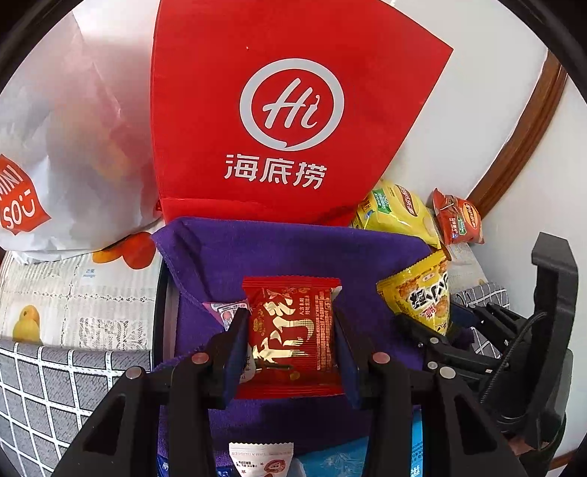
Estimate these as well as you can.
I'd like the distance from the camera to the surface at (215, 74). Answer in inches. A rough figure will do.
5 in
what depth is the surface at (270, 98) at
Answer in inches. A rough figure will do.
6 in
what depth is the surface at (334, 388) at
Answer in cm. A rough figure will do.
9 cm
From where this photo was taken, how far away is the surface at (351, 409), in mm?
155 mm
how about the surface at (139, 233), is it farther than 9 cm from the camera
yes
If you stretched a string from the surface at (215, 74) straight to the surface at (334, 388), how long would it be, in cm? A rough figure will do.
20 cm
